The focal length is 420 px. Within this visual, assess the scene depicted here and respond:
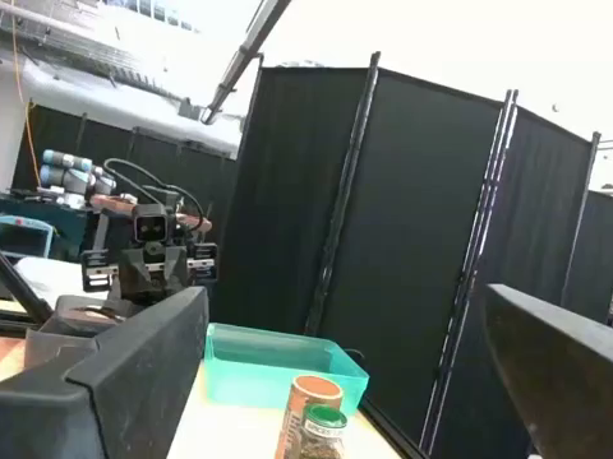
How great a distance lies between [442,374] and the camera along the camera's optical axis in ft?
5.331

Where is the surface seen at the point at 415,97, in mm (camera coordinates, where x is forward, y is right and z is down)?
(1566, 410, -497)

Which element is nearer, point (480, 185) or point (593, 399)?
point (593, 399)

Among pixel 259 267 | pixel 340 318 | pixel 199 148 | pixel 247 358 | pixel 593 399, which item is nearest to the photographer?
pixel 593 399

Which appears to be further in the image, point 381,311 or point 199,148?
point 199,148

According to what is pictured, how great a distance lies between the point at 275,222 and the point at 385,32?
224.8 centimetres

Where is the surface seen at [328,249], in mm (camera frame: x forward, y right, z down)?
(1565, 83, 74)

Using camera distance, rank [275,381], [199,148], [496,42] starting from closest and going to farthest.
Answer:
1. [275,381]
2. [496,42]
3. [199,148]

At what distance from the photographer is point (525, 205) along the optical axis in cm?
168.0

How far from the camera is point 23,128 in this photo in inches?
154.65

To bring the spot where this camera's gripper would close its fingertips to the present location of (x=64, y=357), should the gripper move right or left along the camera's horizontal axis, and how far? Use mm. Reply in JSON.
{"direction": "left", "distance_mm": 48}

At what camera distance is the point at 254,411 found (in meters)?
0.595

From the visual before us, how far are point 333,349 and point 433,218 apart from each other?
0.944 metres

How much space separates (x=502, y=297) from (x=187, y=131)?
15.175 feet

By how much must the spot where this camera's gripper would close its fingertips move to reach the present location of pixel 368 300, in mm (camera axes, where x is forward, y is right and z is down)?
(1476, 226, 251)

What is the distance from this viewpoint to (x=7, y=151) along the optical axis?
3.852m

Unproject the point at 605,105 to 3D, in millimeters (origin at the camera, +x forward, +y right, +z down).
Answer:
(3267, 2350, -978)

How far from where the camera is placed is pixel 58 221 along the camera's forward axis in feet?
9.001

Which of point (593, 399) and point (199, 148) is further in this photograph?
point (199, 148)

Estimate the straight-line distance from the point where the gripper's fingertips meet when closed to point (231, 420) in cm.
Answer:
51.7

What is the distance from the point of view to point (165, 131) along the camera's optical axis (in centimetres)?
436.6

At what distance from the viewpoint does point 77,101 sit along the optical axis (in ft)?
13.546

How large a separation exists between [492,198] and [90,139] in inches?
151.25

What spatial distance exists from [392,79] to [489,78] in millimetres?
2276

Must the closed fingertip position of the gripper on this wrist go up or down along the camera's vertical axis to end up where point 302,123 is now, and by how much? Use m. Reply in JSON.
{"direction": "up", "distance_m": 0.444}

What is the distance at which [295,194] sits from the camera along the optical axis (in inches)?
64.78

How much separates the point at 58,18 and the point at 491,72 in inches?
151.41
